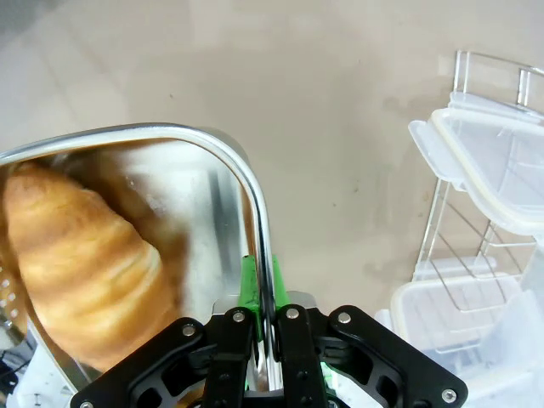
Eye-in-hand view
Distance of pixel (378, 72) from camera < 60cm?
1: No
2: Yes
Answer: 2
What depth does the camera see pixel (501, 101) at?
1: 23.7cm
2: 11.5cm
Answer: 1
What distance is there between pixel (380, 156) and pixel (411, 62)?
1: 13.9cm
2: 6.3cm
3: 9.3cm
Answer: 3
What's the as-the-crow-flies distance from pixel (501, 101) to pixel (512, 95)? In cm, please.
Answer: 1.6cm
